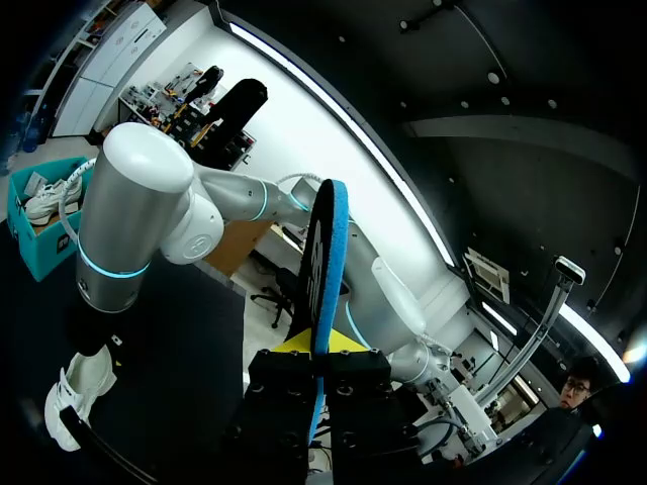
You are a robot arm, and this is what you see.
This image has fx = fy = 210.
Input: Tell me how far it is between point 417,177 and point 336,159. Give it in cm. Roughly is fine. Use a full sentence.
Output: distance from point 417,177 to point 336,159 is roughly 133 cm
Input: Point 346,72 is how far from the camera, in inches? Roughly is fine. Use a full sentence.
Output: From the lens, point 346,72 is about 88 in away.
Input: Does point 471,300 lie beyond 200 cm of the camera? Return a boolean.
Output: True
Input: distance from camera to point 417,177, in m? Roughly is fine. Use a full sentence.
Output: Point 417,177 is at a depth of 3.06 m.
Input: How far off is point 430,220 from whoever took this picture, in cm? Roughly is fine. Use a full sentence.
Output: The z-distance from the camera to point 430,220 is 342 cm.
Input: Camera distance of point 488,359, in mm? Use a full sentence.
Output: Point 488,359 appears at a camera distance of 4380 mm.
